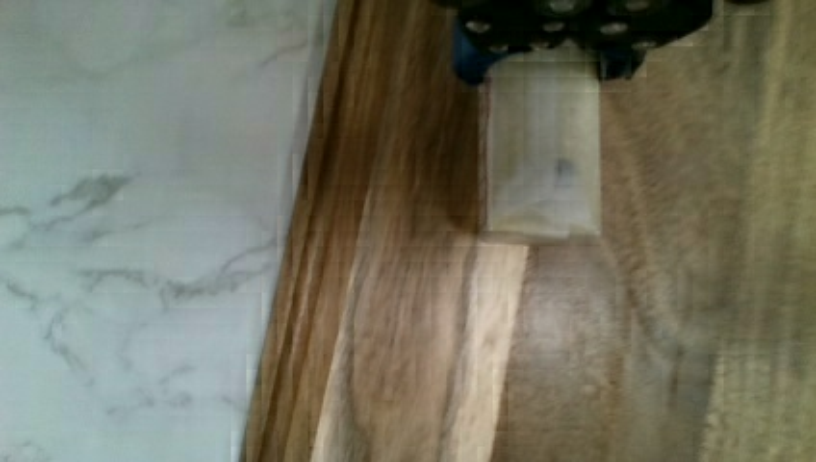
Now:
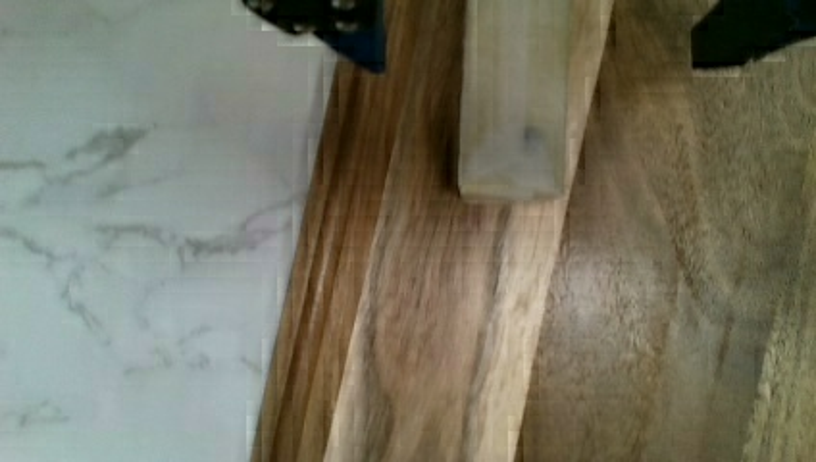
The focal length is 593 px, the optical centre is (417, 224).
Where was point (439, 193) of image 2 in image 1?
[410, 239]
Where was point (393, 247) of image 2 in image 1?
[368, 289]
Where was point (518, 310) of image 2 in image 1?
[486, 347]
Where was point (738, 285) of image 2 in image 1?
[685, 322]
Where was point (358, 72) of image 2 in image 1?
[335, 125]
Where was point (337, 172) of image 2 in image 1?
[315, 219]
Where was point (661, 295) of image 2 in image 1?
[615, 332]
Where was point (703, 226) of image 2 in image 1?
[651, 268]
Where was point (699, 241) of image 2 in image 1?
[648, 282]
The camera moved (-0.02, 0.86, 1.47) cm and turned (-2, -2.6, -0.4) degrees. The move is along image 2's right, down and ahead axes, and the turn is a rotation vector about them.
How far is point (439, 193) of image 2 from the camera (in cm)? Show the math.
In image 1: (410, 239)
Lens distortion: small
Corrected for the turn = (410, 239) rotated by (2, 2.6, 0.4) degrees = (437, 218)
Shift in y = 218 - 193 = 25 px
Pixels from centre = 218 - 224 = -6 px
Depth = (focal length * move down - pixels from centre * move ahead) / shift = (593 * 0.86 - (-6) * 1.47) / 25 = (509.98 - (-8.82)) / 25 = 518.8 / 25 = 20.8 cm
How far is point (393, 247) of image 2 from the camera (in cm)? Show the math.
In image 1: (368, 289)
Lens distortion: small
Corrected for the turn = (368, 289) rotated by (2, 2.6, 0.4) degrees = (395, 268)
Shift in y = 268 - 247 = 21 px
Pixels from centre = 268 - 224 = 44 px
Depth = (focal length * move down - pixels from centre * move ahead) / shift = (593 * 0.86 - 44 * 1.47) / 21 = (509.98 - 64.68) / 21 = 445.3 / 21 = 21.2 cm
